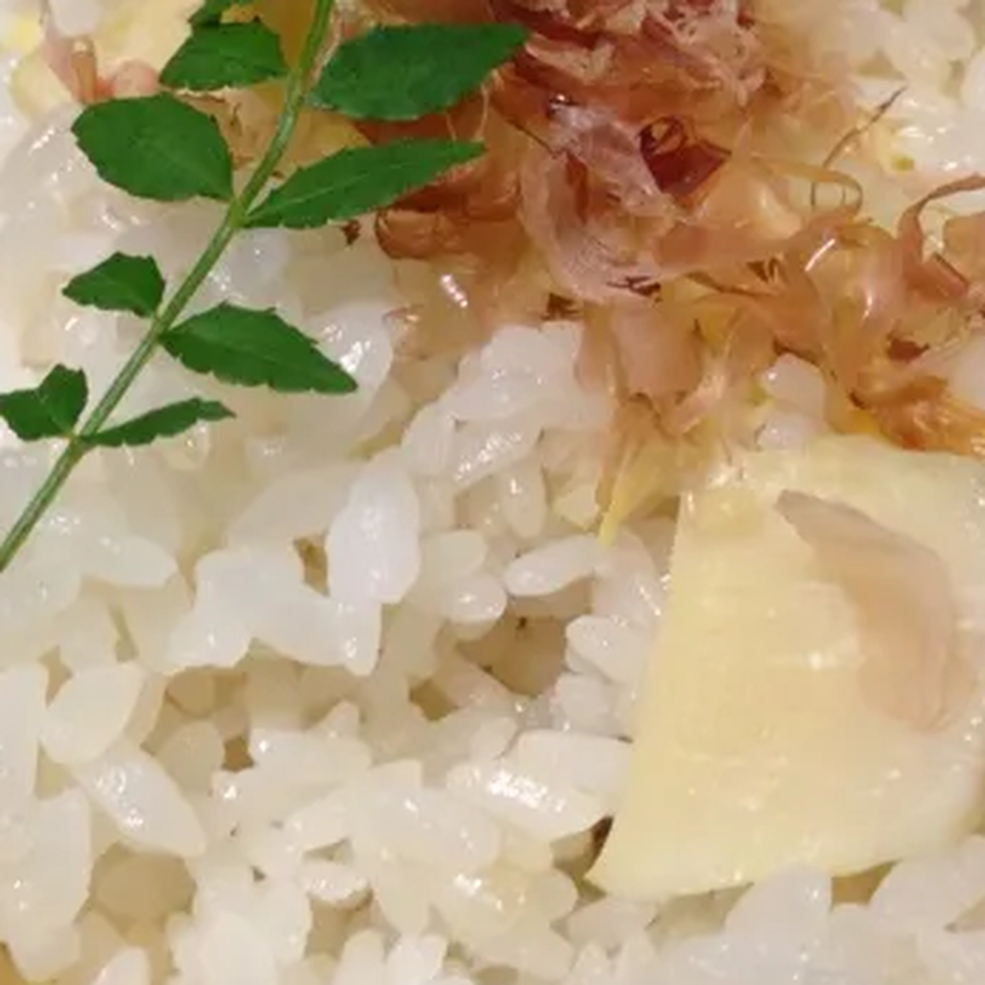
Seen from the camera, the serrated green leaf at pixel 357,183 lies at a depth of 0.18m.
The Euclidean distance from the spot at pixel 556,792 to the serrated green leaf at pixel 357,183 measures 0.04m.
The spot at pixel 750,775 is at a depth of 0.17m.
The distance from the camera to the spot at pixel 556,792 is 0.18m.
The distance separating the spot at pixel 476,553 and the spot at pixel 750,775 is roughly 0.02m.
